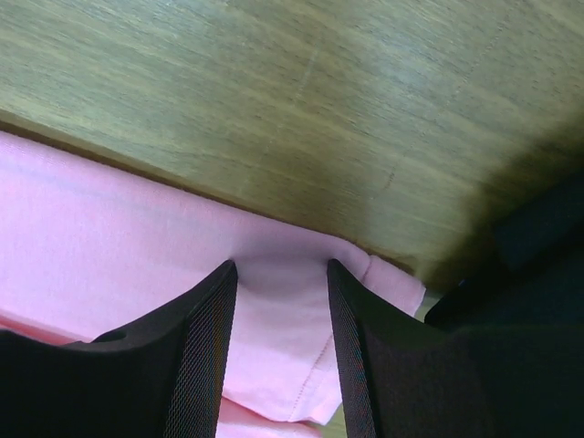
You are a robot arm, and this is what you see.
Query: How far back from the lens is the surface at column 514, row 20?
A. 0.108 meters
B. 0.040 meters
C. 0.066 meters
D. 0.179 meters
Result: A
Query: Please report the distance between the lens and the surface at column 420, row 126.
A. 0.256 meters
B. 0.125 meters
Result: B
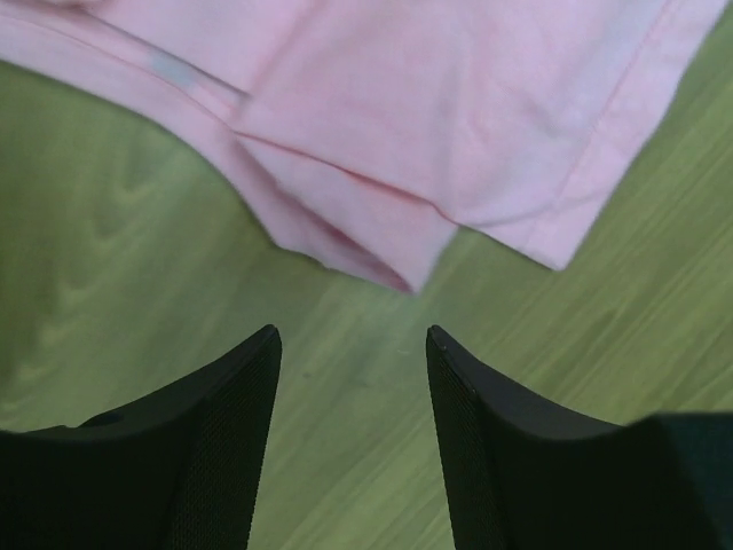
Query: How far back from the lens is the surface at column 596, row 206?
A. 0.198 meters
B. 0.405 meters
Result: A
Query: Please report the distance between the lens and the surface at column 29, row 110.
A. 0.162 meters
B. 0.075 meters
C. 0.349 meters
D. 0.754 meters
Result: A
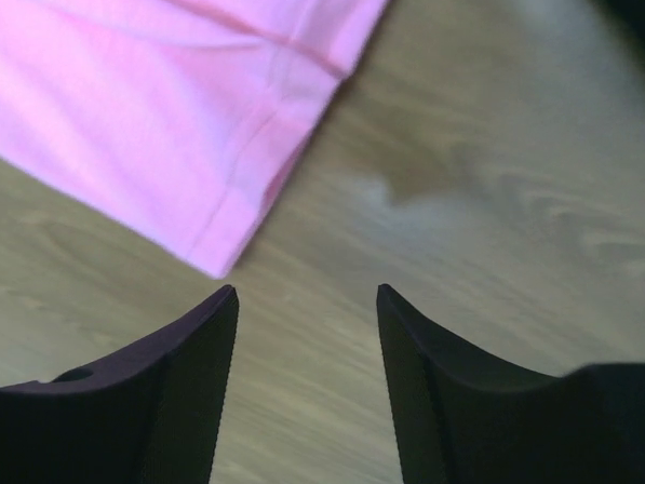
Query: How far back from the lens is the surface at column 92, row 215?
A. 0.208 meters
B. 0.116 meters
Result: A
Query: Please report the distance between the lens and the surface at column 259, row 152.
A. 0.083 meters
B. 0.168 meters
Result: B
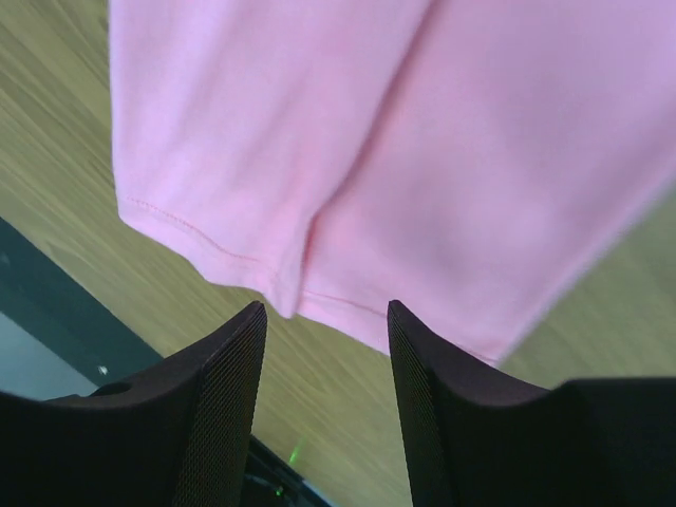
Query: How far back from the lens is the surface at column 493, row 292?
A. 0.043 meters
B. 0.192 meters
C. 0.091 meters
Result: B
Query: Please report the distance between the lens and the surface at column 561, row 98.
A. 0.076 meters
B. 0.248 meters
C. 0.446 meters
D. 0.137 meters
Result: D
